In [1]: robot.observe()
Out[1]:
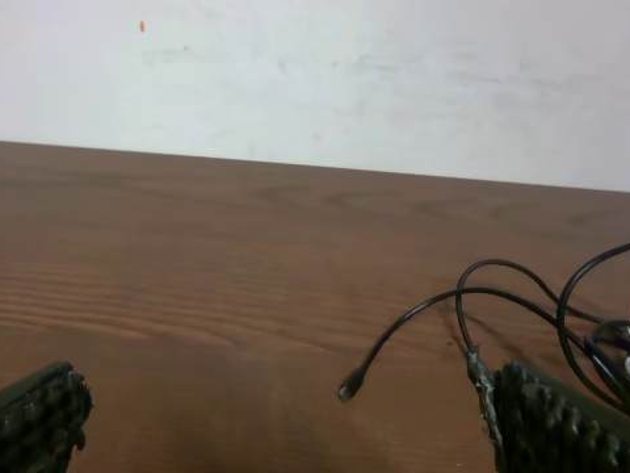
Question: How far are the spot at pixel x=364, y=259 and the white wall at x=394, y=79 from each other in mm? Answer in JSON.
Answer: {"answer_mm": 264}

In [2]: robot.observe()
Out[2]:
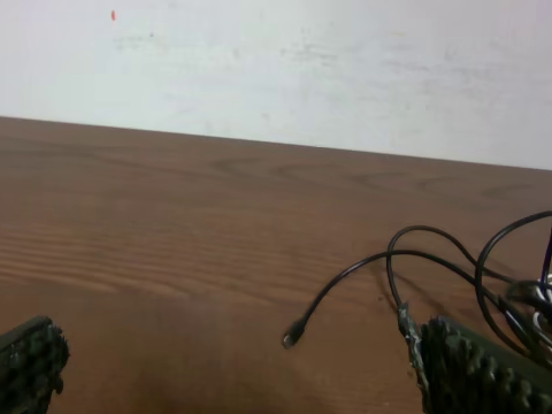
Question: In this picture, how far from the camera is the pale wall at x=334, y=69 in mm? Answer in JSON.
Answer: {"answer_mm": 561}

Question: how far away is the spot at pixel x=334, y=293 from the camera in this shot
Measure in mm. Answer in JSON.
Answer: {"answer_mm": 346}

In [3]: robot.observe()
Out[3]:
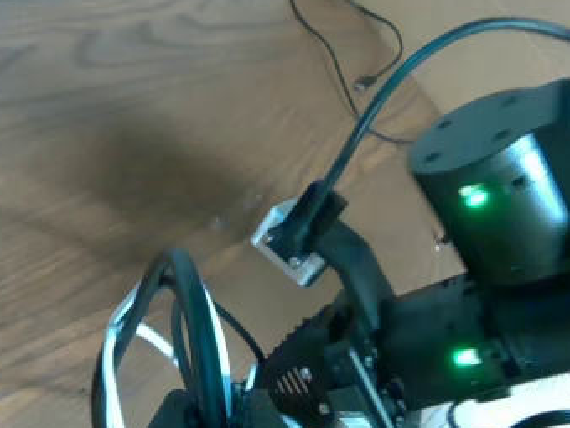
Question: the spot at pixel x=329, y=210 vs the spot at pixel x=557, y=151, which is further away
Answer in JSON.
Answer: {"answer": "spot at pixel x=329, y=210"}

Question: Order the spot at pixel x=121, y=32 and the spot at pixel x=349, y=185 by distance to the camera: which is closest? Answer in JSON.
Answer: {"answer": "spot at pixel x=121, y=32"}

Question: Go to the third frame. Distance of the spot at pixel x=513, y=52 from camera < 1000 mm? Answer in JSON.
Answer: {"answer": true}

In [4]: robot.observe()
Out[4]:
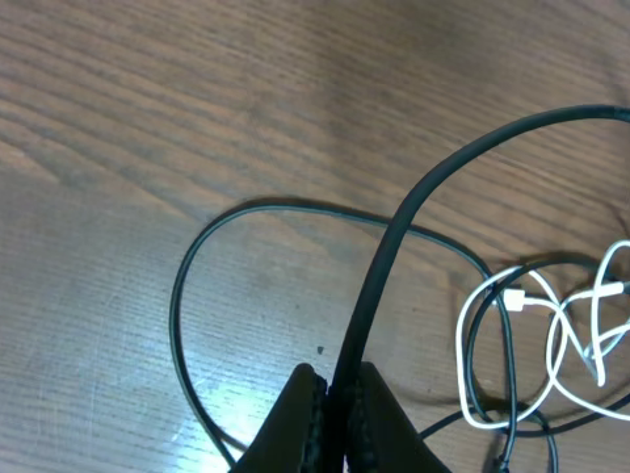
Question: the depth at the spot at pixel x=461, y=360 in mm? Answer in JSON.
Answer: {"answer_mm": 274}

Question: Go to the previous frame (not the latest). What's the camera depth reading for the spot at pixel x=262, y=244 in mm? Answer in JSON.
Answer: {"answer_mm": 286}

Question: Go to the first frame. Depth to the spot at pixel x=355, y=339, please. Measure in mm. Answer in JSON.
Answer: {"answer_mm": 337}

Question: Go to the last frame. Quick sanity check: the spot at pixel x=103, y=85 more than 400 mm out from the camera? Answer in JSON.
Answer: {"answer": false}

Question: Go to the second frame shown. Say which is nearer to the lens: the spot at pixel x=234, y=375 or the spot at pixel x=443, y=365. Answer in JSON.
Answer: {"answer": "spot at pixel x=443, y=365"}

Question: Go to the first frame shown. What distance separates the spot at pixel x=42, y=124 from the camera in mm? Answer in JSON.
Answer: {"answer_mm": 572}

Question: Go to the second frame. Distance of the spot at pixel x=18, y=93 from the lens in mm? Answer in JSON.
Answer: {"answer_mm": 548}

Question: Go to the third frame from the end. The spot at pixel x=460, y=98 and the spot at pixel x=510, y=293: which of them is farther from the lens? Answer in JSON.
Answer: {"answer": "spot at pixel x=460, y=98"}

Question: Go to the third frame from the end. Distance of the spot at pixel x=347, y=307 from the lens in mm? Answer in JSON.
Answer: {"answer_mm": 333}

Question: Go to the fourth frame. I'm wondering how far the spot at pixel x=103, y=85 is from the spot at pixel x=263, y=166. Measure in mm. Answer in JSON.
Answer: {"answer_mm": 100}

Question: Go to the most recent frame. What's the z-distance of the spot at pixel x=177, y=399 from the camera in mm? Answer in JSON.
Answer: {"answer_mm": 264}

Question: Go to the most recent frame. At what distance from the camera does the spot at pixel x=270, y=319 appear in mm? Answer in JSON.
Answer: {"answer_mm": 265}

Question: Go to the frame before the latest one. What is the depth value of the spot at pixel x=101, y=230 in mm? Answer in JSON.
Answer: {"answer_mm": 465}

